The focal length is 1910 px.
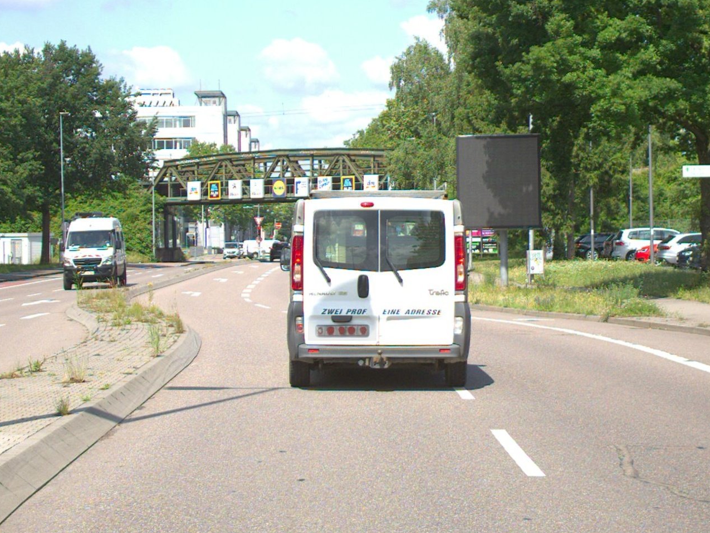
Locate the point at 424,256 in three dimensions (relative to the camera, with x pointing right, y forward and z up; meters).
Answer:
(0.76, 20.80, 0.11)

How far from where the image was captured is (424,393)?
1948 cm

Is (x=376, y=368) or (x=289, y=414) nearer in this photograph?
(x=289, y=414)

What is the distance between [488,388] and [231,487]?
27.7 ft

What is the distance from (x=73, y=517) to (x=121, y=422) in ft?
15.7

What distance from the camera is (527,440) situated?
1491cm

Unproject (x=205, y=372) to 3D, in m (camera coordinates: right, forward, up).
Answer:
(-1.75, 22.27, -1.23)

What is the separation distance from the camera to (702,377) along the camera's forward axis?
2190 centimetres

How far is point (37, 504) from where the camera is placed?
35.3 ft

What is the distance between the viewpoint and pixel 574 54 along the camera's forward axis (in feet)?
155

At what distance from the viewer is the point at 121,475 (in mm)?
12347

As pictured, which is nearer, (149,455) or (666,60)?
(149,455)

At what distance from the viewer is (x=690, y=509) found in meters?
11.1

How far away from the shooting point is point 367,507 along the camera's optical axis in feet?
36.0

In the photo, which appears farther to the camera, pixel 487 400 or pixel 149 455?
pixel 487 400

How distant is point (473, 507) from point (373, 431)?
4598 mm

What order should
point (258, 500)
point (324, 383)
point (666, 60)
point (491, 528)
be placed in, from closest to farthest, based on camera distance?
point (491, 528)
point (258, 500)
point (324, 383)
point (666, 60)

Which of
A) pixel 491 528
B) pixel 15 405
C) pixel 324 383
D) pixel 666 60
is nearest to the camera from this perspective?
pixel 491 528

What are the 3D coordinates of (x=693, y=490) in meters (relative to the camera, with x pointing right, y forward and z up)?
(2.12, 11.97, -1.39)

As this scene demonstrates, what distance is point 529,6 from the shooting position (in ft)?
158

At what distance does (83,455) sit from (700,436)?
5193 millimetres

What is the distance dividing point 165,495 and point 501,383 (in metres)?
9.89

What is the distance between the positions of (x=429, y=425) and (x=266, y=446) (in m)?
2.21
